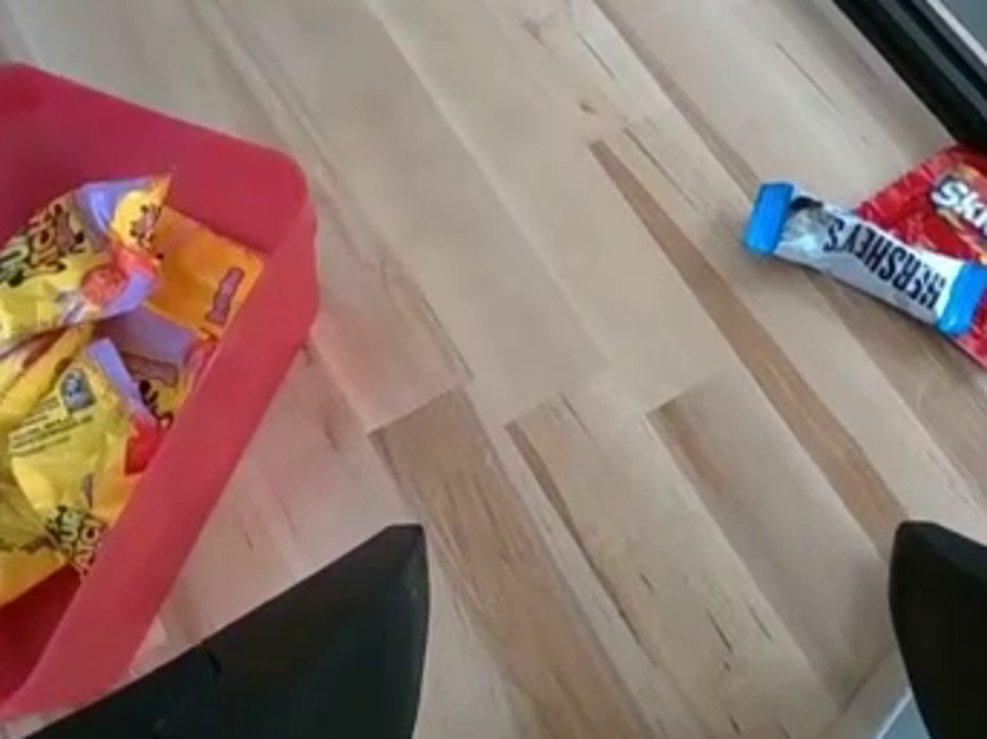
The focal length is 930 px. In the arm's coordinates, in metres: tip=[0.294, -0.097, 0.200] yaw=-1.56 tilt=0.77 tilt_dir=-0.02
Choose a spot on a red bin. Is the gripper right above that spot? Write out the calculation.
Red bin: pixel (246, 196)
Where the gripper would land: (596, 720)
Gap right in the picture ≈ -0.122 m
Gap up in the picture ≈ 0.166 m
Picture right, in the arm's axes = (cos(yaw), sin(yaw)) = (cos(-1.56), sin(-1.56)) = (0.011, -1.000)
Picture up, in the arm's axes = (-sin(yaw), cos(yaw)) = (1.000, 0.011)
Move = gap right × picture right + gap up × picture up = -0.122 × (0.011, -1.000) + 0.166 × (1.000, 0.011) = (0.165, 0.124) m
New position = tip + move = (0.294, -0.097) + (0.165, 0.124) = (0.459, 0.027) m
Distance to move = √(0.165² + 0.124²) = 0.206 m
Lined up (within 0.02 m)? 0.206 ≥ 0.02, so no
